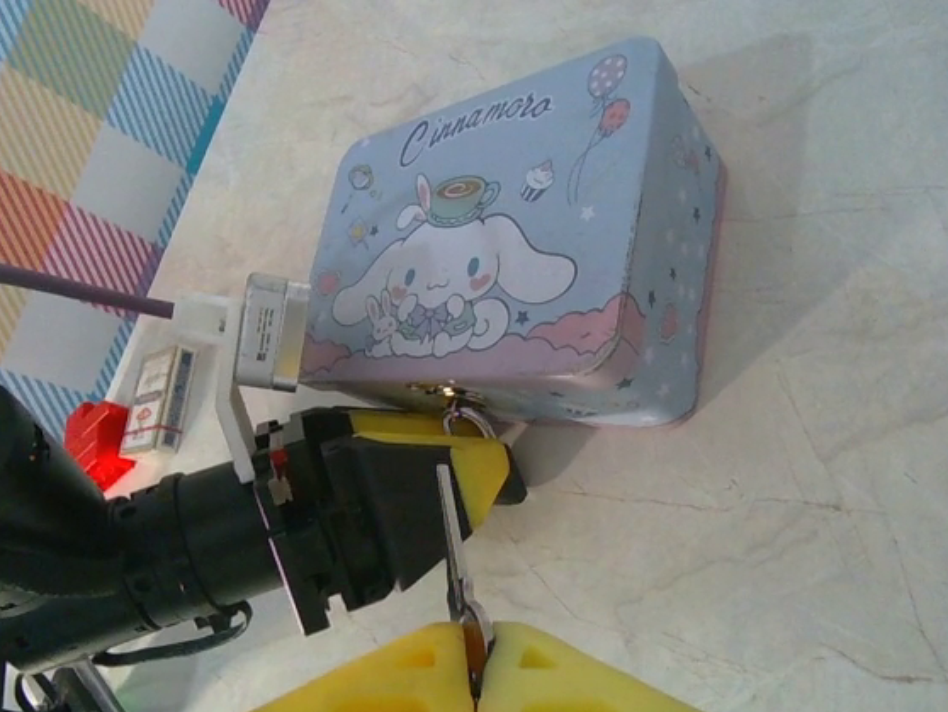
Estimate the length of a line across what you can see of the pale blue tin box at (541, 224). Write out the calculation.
Physical size ≈ 18.0 cm
Endpoints: (332, 200), (714, 244)
Size in the image = √((714 − 332)² + (244 − 200)²) = 385 px
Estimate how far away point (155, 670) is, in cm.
45.1
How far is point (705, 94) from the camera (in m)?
0.303
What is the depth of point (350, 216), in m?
0.319
